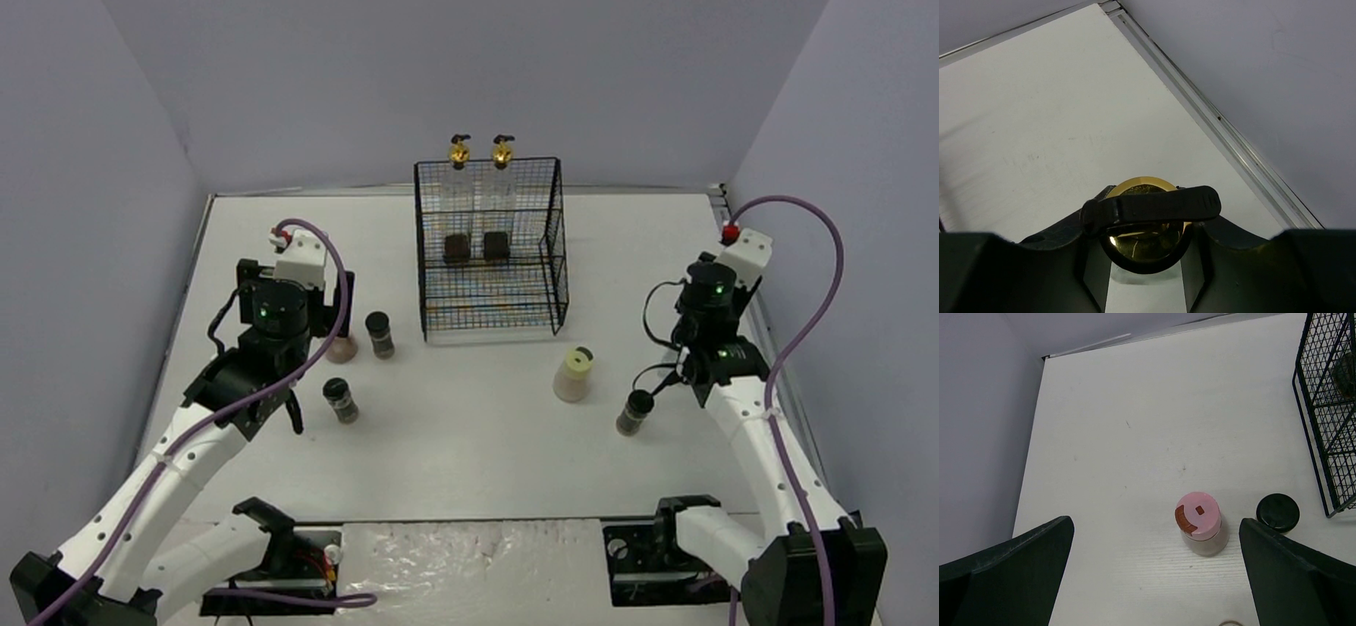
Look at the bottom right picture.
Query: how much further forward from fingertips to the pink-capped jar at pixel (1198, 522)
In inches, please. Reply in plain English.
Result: The pink-capped jar at pixel (1198, 522): 3.0 inches.
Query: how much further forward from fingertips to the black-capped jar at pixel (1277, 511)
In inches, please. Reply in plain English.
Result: The black-capped jar at pixel (1277, 511): 3.1 inches.
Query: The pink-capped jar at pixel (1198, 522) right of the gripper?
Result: yes
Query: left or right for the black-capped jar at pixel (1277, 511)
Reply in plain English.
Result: I'm going with right.
